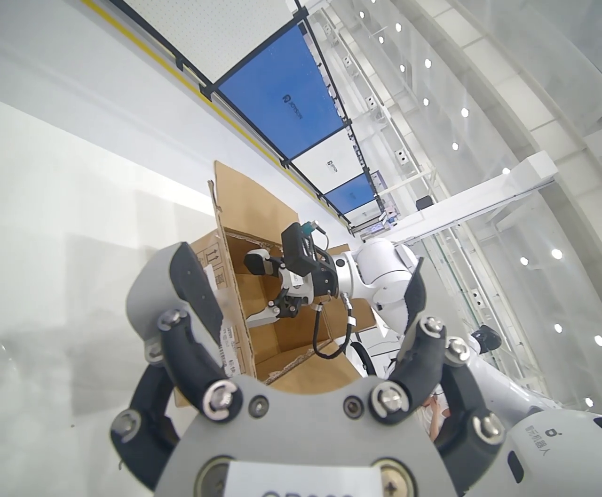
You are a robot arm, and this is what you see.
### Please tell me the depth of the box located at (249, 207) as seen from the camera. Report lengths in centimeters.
42 cm.

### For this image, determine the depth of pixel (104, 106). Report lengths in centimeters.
113 cm.

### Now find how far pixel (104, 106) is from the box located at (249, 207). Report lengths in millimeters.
1407 mm.

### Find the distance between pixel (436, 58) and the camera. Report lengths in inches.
191 in.

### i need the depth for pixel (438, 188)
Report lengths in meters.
6.21 m.

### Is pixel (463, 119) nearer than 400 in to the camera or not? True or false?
True.

